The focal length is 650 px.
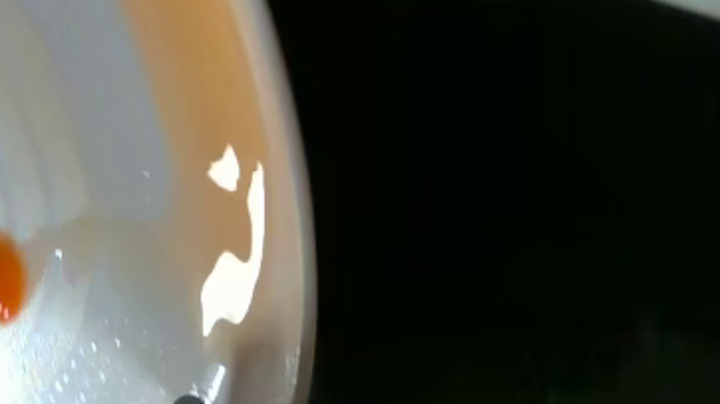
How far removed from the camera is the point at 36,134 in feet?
0.27

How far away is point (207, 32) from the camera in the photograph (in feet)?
0.25

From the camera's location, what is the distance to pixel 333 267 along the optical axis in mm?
88

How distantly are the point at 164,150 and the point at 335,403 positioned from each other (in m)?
0.05

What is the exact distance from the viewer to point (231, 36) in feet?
0.25

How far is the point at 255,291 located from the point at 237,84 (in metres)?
0.03

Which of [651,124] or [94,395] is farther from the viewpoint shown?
[94,395]

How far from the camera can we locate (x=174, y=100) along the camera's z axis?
0.08 meters

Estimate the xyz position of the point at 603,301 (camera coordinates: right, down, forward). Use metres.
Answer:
(0.028, 0.012, 0.081)

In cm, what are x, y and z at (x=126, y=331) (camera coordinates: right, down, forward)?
(-3.4, 1.9, 9.1)

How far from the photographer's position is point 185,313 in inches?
3.47

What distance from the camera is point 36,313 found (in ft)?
0.30

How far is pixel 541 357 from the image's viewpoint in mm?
87

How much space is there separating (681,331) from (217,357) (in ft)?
0.19

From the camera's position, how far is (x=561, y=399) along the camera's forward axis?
0.293 ft

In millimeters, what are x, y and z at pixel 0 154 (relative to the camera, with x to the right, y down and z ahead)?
(-51, -7, 85)

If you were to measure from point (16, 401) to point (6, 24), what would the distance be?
6.0 cm

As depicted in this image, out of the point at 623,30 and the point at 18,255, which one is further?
the point at 18,255

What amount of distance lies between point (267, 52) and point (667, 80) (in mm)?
42

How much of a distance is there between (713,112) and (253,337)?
0.188ft
